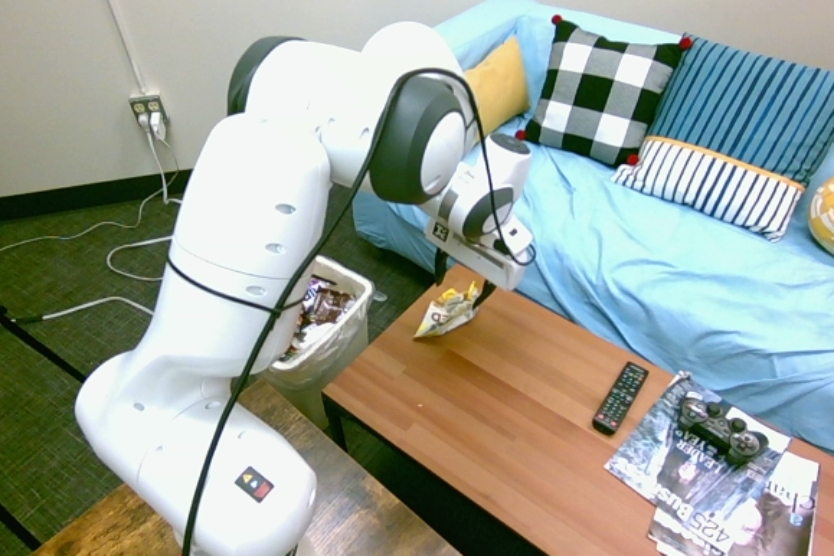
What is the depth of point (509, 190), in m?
0.84
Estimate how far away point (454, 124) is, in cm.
44.3
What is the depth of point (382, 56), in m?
0.51
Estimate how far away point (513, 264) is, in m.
0.94
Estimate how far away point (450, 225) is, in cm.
84.5
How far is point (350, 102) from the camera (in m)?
0.43
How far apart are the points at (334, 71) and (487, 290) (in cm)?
64.0
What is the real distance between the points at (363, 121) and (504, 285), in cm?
60.2
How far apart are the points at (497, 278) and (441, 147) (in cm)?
57.3
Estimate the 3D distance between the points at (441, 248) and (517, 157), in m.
0.27
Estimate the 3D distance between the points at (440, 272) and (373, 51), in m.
0.60
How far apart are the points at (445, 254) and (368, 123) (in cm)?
63.4
